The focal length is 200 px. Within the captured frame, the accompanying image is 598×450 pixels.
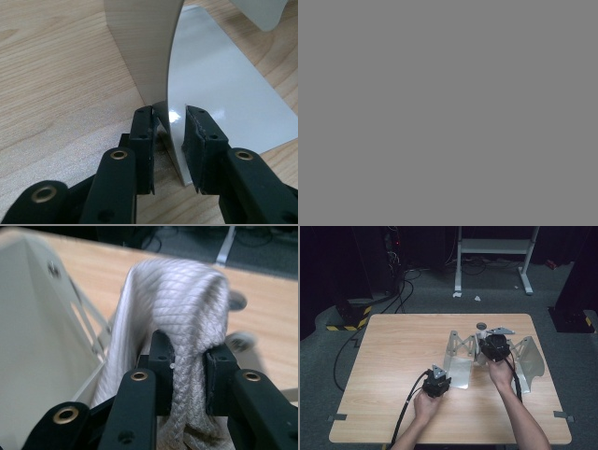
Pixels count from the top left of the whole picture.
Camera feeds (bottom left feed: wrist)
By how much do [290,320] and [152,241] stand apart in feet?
5.007

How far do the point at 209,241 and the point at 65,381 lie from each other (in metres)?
1.660

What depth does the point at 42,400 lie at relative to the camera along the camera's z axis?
23.2 centimetres

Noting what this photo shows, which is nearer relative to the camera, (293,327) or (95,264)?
(293,327)

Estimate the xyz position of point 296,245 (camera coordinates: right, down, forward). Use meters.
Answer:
(1.150, -0.724, 1.468)

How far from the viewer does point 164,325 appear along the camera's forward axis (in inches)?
3.47

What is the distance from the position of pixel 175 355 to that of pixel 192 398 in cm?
1.9

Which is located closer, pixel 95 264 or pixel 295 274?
pixel 95 264

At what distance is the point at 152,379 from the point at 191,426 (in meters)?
0.032

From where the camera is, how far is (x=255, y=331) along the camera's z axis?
0.914 ft

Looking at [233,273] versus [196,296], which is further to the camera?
[233,273]

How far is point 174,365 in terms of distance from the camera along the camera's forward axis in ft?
0.270

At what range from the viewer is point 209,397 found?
80mm

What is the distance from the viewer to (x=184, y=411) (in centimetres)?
8.2

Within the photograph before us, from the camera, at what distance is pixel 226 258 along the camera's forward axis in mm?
1386

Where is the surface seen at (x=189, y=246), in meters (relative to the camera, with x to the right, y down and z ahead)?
(0.316, -0.701, 1.536)

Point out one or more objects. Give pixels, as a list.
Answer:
- white woven cloth (179,296)
- rack wall (20,333)

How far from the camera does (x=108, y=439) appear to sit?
49 millimetres
